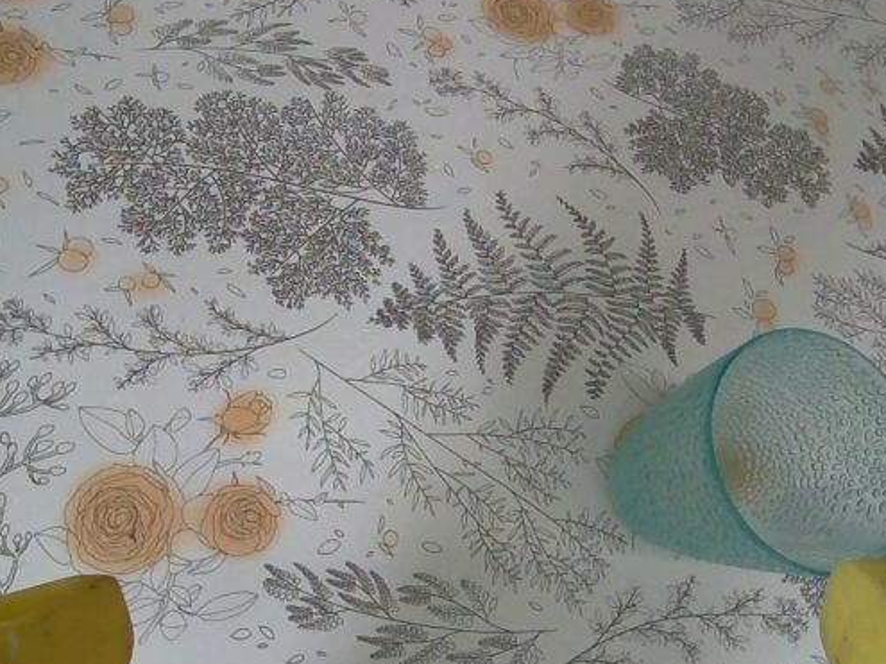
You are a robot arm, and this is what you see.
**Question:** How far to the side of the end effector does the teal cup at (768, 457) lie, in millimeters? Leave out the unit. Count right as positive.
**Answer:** 122

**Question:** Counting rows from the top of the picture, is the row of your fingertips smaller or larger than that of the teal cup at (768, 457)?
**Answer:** larger

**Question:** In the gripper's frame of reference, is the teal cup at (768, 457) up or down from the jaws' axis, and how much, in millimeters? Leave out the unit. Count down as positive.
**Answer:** 91

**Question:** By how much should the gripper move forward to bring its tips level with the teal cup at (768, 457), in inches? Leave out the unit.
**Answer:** 6.5

